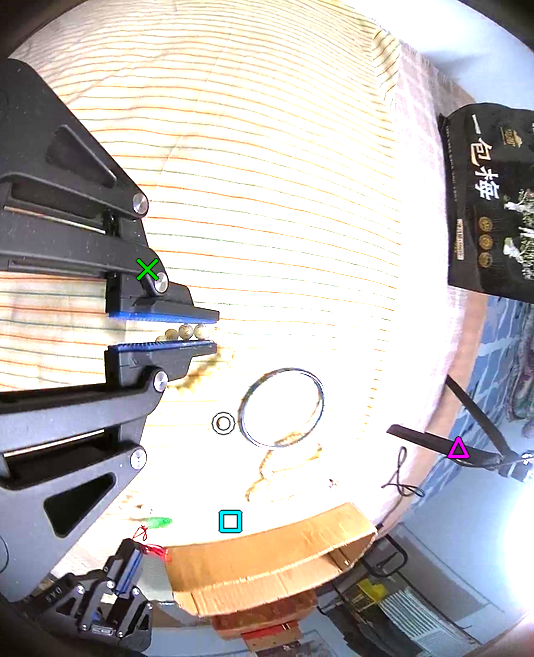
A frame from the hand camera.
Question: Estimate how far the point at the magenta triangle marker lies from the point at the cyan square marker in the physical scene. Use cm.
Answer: 26.8

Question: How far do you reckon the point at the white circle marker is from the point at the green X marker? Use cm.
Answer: 12.4

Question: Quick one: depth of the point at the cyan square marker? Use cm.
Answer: 20.2

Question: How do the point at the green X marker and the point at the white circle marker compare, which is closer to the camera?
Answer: point at the green X marker

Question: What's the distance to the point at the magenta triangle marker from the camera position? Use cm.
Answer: 21.6

